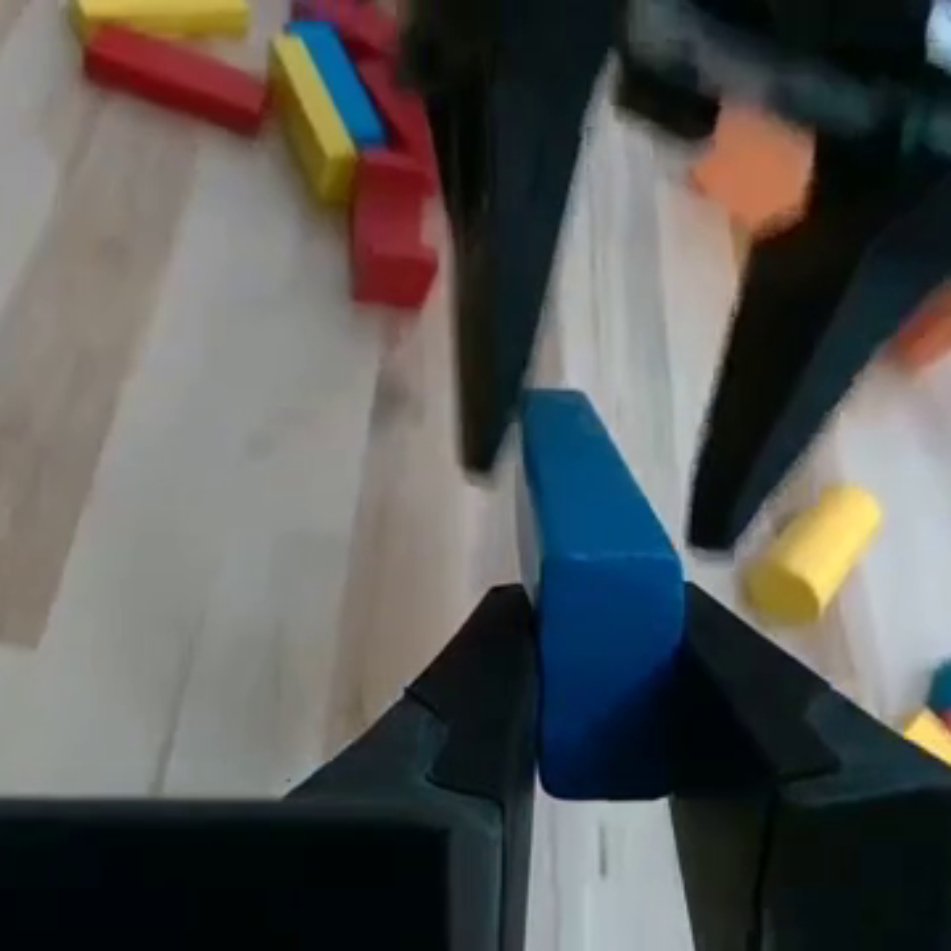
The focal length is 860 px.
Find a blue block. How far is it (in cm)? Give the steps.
Pixel: (600, 563)
Edge pixels: (538, 600), (683, 587)
Span in pixels = sqrt((683 - 538)^2 + (600 - 587)^2) = 146 px
Actual span ≈ 1.5 cm
Distance from the camera = focal length * actual span / span in pixels = 860 * 1.5 / 146 = 8.8 cm
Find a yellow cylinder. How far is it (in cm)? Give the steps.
Pixel: (793, 577)
Edge pixels: (782, 533), (843, 574)
Span in pixels = sqrt((843 - 782)^2 + (574 - 533)^2) = 73 px
Actual span ≈ 2.7 cm
Distance from the camera = focal length * actual span / span in pixels = 860 * 2.7 / 73 = 31.8 cm
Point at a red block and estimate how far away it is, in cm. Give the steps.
Pixel: (138, 64)
Edge pixels: (89, 47), (266, 108)
Span in pixels = sqrt((266 - 89)^2 + (108 - 47)^2) = 187 px
Actual span ≈ 7.5 cm
Distance from the camera = focal length * actual span / span in pixels = 860 * 7.5 / 187 = 34.5 cm
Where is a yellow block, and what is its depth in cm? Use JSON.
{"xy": [318, 136], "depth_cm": 35.8}
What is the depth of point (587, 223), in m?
0.425
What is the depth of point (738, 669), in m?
0.080
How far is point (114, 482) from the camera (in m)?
0.284
